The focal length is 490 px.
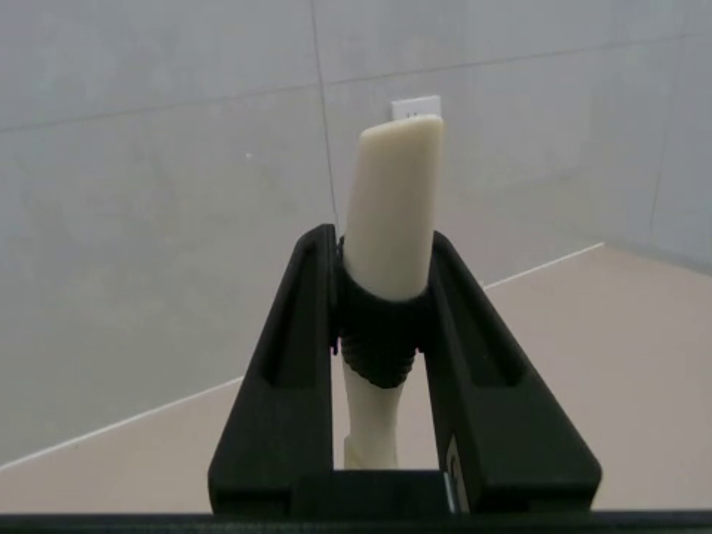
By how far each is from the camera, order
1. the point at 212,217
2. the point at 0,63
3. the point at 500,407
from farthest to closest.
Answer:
1. the point at 212,217
2. the point at 0,63
3. the point at 500,407

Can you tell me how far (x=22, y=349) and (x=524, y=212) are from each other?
617mm

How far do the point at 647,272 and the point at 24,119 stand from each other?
0.77 metres

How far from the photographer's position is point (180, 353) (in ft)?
1.70

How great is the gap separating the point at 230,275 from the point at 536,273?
441mm

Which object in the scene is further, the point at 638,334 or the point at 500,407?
the point at 638,334

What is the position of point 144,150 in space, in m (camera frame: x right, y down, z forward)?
(-0.189, -0.104, 0.430)

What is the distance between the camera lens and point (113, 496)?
17.01 inches

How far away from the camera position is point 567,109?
657 millimetres

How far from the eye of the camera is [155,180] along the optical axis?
443 millimetres

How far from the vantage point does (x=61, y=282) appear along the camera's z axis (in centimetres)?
43.5

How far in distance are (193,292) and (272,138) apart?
17.7 cm

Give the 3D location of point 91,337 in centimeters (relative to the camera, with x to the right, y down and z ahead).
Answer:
(-25.9, 6.9, 46.6)

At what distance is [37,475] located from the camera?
0.45 metres

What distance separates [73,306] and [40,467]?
0.16m

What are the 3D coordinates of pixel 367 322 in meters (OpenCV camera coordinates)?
(0.002, 0.010, 0.088)

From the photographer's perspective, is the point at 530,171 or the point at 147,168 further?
the point at 530,171

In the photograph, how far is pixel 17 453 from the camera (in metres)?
0.47

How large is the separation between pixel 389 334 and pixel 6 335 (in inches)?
18.54

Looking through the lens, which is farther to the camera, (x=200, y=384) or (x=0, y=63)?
(x=200, y=384)

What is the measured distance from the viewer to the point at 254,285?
20.92 inches

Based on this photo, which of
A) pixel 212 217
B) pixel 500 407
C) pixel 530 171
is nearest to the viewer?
pixel 500 407

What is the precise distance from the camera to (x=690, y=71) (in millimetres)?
751
